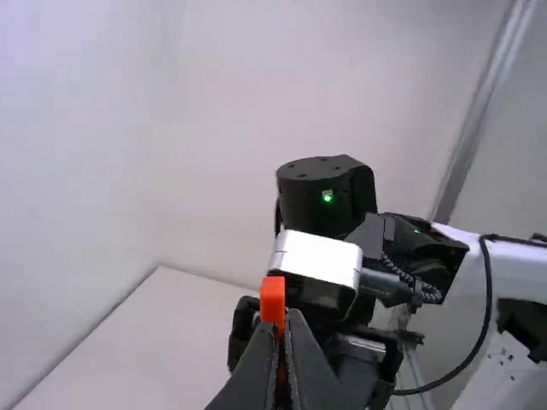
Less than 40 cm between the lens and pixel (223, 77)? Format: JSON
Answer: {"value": false}
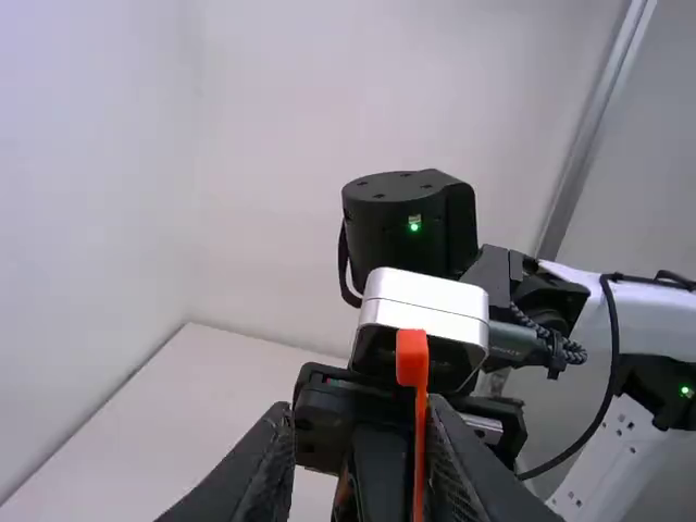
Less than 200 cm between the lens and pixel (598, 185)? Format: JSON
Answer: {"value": true}
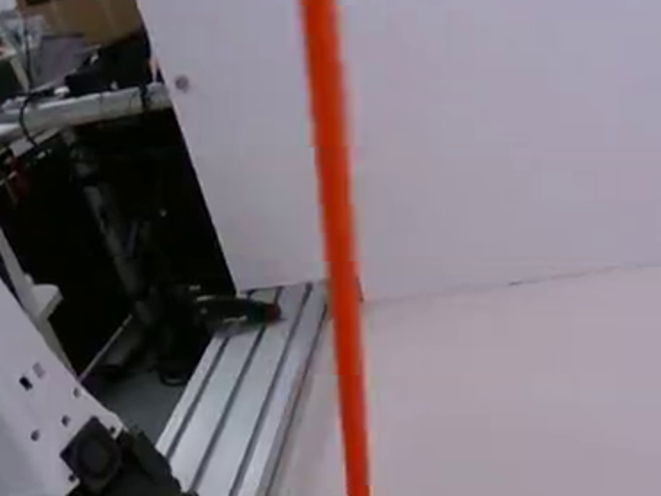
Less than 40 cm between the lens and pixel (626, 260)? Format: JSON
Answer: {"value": false}
